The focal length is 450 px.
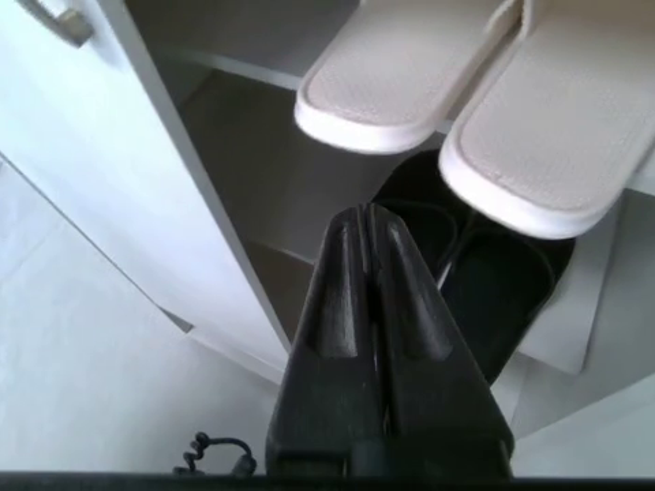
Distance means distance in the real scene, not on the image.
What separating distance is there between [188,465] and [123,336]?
26.7cm

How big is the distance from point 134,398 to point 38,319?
0.921 feet

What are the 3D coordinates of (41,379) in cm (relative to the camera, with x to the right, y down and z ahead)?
(-49.7, 23.4, 77.4)

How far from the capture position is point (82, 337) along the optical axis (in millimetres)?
808

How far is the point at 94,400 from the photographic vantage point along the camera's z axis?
0.74 m

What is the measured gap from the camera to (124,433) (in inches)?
27.73

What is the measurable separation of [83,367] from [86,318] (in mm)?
97

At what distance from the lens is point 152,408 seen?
2.351 feet

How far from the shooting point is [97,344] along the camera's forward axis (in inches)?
31.26

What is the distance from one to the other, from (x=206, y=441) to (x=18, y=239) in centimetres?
66.5

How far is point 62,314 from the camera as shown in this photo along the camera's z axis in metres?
0.84

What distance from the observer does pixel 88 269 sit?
89.2 cm

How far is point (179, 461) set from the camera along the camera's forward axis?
671 mm

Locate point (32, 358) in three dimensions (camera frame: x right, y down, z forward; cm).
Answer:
(-53.1, 20.3, 80.0)

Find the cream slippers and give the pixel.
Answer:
(527, 82)
